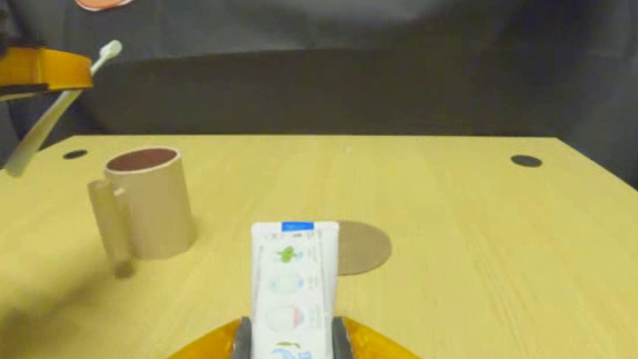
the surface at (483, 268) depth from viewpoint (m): 0.308
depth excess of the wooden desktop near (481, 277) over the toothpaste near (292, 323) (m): 0.168
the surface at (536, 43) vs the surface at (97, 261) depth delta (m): 0.223
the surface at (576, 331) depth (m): 0.211
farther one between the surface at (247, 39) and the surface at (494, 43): surface at (247, 39)
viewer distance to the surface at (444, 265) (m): 0.319
